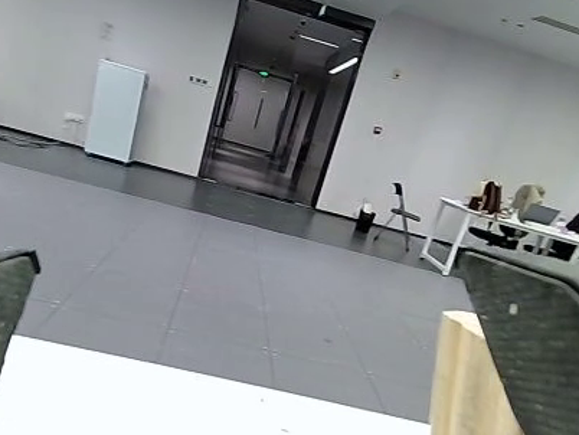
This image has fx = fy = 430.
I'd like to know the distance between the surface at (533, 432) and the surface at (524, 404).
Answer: 0.5 cm
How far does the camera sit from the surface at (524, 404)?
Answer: 7.6 cm
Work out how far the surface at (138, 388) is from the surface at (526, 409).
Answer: 42.2 cm
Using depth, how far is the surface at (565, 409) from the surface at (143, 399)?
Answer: 41.7 cm
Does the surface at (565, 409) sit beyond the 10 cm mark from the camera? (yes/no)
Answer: no
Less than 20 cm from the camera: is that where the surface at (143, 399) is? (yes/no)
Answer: no
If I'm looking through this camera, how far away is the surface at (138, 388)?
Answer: 42.4 cm
